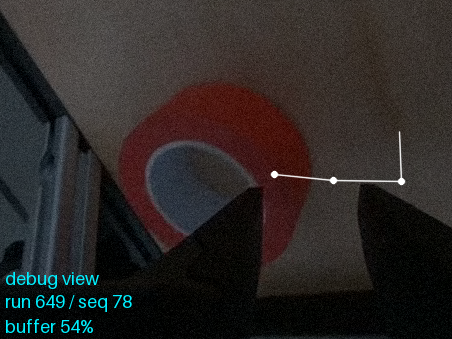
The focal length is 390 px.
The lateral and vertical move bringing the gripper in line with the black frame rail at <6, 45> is 114 mm to the left and 35 mm up.
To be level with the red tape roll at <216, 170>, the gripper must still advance 37 mm.
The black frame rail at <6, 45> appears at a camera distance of 152 mm.
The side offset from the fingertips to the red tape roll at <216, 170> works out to 31 mm to the left.
